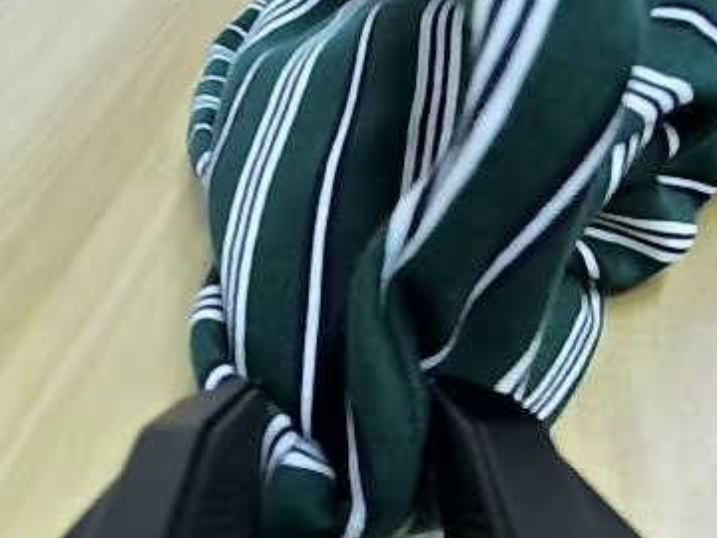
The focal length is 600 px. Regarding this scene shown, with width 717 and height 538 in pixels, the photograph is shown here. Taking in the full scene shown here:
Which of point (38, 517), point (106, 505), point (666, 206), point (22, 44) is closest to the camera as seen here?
point (106, 505)

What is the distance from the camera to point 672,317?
0.170 metres

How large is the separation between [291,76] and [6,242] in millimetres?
125

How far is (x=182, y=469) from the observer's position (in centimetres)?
6.4

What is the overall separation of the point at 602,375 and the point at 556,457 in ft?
0.311

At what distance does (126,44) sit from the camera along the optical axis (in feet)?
0.921

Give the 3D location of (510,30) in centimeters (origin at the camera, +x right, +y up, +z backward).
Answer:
(1.6, 2.5, -7.3)

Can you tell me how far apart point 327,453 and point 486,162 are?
1.76 inches

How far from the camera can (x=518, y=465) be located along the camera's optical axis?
2.65 inches

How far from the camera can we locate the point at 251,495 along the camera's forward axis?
81 millimetres

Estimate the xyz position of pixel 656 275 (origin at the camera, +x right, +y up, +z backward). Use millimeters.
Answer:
(81, -3, -179)

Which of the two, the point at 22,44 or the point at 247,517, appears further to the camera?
the point at 22,44

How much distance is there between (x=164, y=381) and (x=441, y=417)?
0.319 ft

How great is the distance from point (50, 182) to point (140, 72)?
0.074 meters

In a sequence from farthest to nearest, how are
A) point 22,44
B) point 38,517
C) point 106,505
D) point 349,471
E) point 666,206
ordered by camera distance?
point 22,44 → point 666,206 → point 38,517 → point 349,471 → point 106,505

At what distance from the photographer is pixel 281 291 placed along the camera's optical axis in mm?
100

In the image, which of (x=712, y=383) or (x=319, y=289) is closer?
(x=319, y=289)

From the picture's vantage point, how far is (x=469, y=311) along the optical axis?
0.085m

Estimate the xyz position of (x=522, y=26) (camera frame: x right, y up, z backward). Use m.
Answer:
(0.017, 0.025, -0.073)

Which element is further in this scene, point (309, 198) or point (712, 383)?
point (712, 383)

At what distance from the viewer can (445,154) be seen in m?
0.077

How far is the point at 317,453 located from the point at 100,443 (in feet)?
0.272

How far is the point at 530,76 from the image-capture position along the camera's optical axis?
0.073 m
